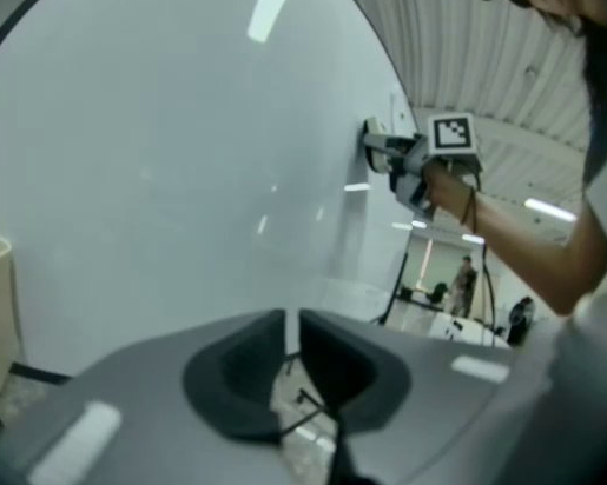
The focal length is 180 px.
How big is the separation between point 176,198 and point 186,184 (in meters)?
0.017

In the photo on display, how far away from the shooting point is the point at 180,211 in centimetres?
14.9

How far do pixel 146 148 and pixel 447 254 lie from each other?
237.65 inches

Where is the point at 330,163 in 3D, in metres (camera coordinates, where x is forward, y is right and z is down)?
(0.282, 0.047, -0.134)

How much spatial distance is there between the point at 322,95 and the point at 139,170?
0.911 feet

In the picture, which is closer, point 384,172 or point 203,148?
point 203,148

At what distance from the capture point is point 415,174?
0.761 feet

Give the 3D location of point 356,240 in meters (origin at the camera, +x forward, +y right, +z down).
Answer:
(0.412, 0.125, -0.003)

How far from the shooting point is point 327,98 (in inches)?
9.45

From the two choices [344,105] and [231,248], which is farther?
[344,105]

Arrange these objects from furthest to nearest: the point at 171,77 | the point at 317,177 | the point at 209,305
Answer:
the point at 317,177, the point at 209,305, the point at 171,77

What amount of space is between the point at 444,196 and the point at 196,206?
1.080 feet

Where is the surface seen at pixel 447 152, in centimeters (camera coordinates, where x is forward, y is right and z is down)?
(18.2, 19.2, -11.3)

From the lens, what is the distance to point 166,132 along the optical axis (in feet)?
0.386

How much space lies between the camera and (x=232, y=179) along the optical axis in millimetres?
178

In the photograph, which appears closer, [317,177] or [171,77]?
[171,77]

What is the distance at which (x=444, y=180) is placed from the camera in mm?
215

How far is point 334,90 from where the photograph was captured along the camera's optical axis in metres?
0.246

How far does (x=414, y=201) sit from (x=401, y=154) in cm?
7.9

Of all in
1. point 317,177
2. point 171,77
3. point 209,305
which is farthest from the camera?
point 317,177

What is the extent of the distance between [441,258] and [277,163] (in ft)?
19.379

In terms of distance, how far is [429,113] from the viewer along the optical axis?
1.548 meters

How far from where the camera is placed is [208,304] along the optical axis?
0.635ft
